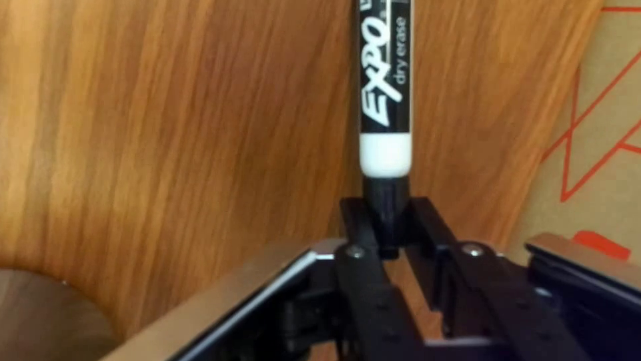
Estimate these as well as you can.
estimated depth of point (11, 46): 15.0 centimetres
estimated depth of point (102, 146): 16.6 centimetres
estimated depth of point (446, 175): 21.0 centimetres
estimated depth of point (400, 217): 15.7 centimetres
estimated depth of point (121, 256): 18.0 centimetres
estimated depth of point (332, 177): 19.5 centimetres
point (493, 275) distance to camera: 11.6 centimetres
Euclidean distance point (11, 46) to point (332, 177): 11.8 centimetres
